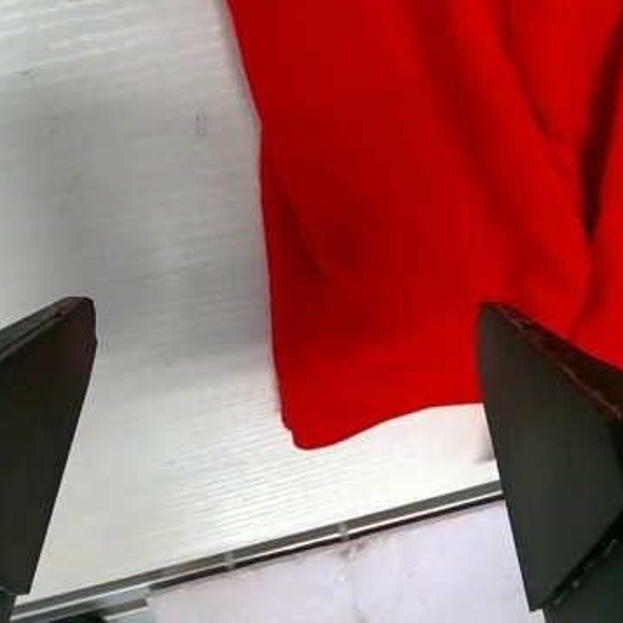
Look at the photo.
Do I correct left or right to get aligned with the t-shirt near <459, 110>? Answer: Confirmed: right.
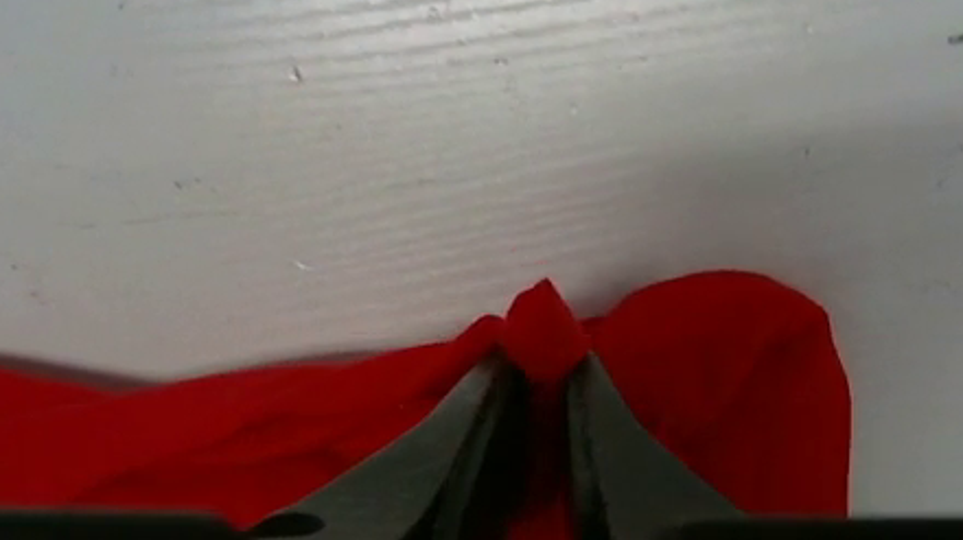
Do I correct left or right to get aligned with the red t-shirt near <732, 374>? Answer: Confirmed: right.
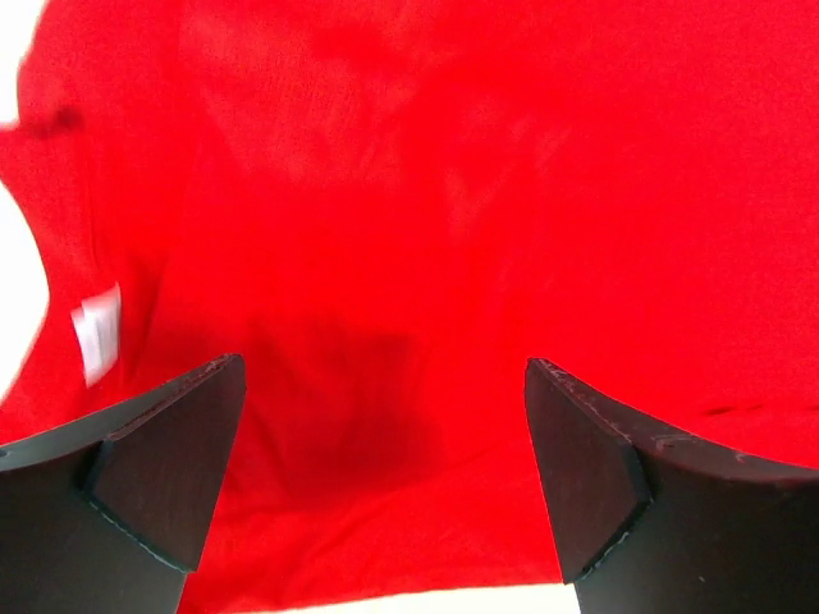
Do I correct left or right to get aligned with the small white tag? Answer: Confirmed: left.
